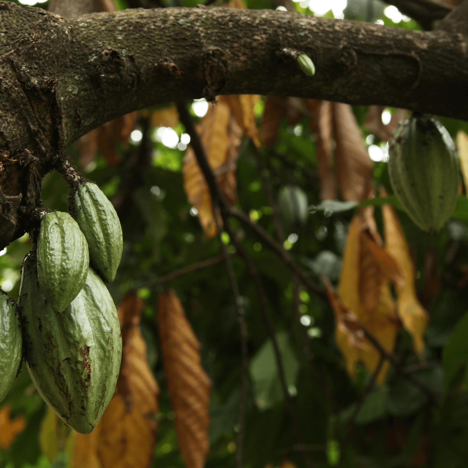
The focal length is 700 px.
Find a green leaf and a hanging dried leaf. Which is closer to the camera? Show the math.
Green leaf: pixel (270, 371), depth ≈ 120.2 cm
Hanging dried leaf: pixel (359, 300), depth ≈ 107.6 cm
Compare the depths: 107.6 < 120.2
Closer to the camera: hanging dried leaf
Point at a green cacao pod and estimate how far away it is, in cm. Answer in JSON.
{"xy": [72, 349], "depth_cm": 61.7}
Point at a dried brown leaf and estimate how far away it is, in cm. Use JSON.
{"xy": [407, 286], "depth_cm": 105.6}
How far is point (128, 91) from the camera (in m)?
0.68
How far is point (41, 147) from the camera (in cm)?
63.9
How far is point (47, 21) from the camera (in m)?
0.65
